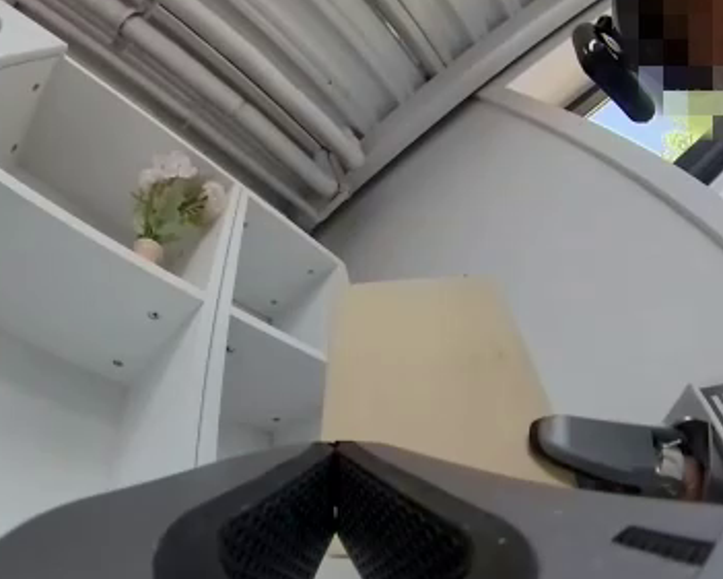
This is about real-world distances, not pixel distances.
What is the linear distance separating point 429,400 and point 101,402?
435mm

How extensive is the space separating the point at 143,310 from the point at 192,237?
0.776ft

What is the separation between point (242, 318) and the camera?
0.34 metres

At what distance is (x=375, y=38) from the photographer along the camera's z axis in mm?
1194

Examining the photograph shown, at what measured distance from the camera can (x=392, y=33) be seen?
1205 mm

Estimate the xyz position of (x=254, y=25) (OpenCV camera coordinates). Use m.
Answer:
(-0.440, -1.142, 1.042)

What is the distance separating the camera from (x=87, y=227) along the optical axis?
230mm

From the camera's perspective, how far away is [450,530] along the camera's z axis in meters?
0.06

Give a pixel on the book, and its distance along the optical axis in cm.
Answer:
[425, 371], 22.5 cm

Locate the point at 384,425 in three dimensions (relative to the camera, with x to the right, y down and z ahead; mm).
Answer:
(16, 89, 195)

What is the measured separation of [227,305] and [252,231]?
304mm

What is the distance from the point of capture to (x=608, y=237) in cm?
67.9

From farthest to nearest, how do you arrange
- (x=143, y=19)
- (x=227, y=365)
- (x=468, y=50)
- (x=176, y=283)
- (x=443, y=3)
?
(x=468, y=50), (x=443, y=3), (x=143, y=19), (x=227, y=365), (x=176, y=283)

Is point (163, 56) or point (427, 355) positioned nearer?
point (427, 355)

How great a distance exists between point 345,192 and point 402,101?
619 millimetres

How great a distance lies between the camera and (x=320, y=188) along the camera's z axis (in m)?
1.20

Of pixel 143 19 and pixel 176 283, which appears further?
pixel 143 19

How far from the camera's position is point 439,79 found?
4.267ft
